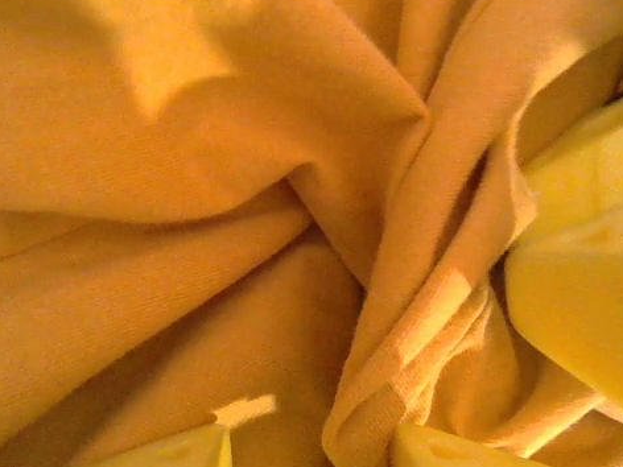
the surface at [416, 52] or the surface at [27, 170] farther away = surface at [416, 52]
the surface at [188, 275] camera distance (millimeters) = 88
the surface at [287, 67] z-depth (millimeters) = 86
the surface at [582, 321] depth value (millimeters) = 73
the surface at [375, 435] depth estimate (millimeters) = 85
